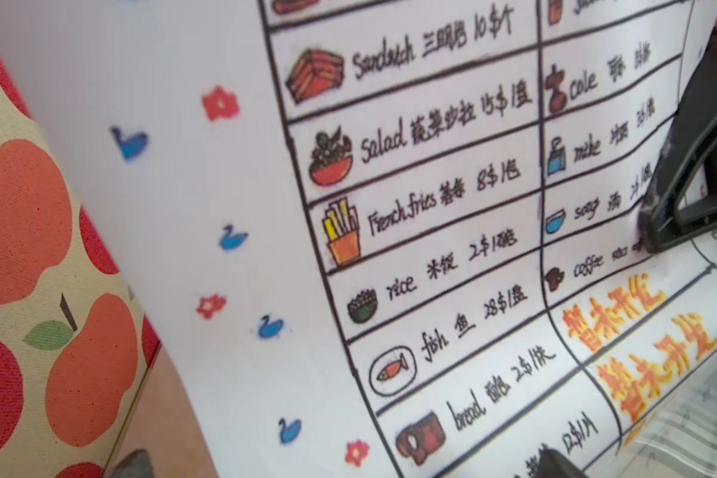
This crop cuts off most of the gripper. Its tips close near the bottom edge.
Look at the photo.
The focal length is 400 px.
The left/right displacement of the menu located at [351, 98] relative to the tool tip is 0.1 cm right.
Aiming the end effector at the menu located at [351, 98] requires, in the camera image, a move up.
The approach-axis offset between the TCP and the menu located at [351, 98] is 2.3 cm.
